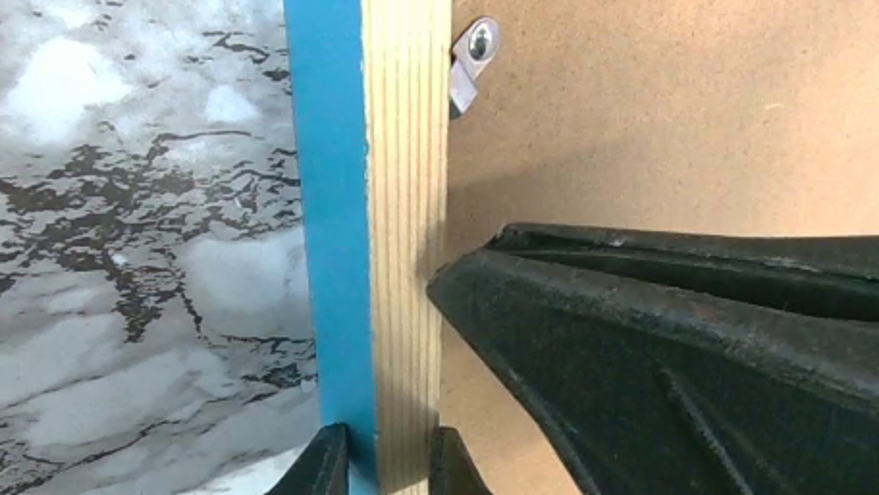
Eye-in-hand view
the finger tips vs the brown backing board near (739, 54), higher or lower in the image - lower
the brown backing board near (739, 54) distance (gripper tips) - 11.4 centimetres
